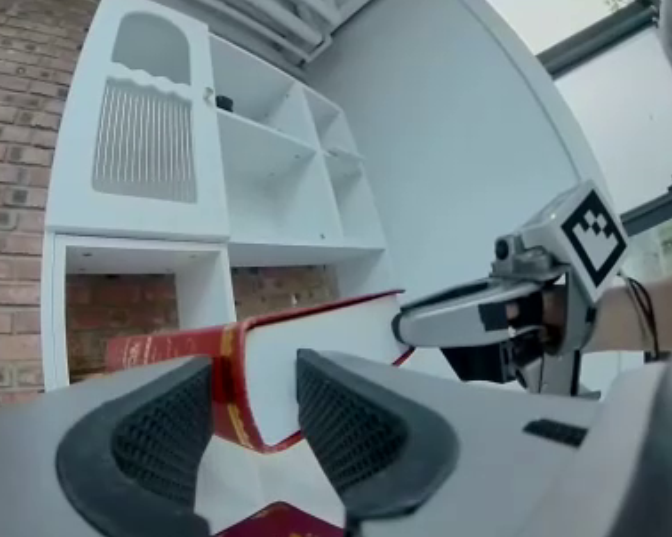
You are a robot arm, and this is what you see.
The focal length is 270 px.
**Which of the two, the large book @ (235, 377) or the point at (379, 255), is further from the camera?**
the point at (379, 255)

**Tell me the distance between the point at (233, 187) and the large book @ (235, 377).**
80.8 centimetres

**What's the distance from my viewpoint to the point at (319, 125)?**
109.9 centimetres

**Tell me by how much the point at (233, 187) is farther from the camera than the point at (24, 347).**
47.7 centimetres

**If I drew a straight line from the point at (57, 118) to the point at (223, 418), how long would it be?**
87.4 centimetres

**distance from camera to the point at (223, 418)?**
10.3 centimetres

**depth from camera for the point at (57, 118)**
39.2 centimetres

**From this vantage point, how far off is the point at (406, 324)?**
18.8 centimetres

